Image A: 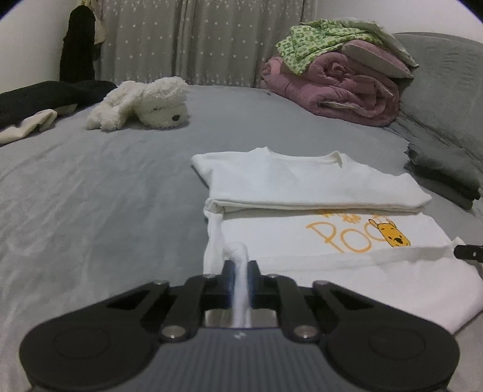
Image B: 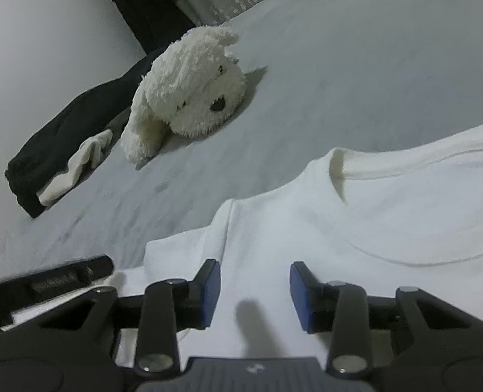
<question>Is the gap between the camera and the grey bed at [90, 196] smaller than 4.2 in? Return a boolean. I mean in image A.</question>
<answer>false</answer>
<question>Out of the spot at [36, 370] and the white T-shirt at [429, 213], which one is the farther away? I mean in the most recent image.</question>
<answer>the white T-shirt at [429, 213]</answer>
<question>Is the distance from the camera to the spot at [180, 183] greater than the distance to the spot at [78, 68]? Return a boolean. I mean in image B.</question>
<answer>false</answer>
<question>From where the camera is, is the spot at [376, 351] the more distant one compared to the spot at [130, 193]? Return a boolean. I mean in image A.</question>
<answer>false</answer>
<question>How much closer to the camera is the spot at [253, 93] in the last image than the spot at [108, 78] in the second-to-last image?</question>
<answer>52.9 in</answer>
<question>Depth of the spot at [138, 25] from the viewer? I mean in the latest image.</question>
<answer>83.6 in</answer>
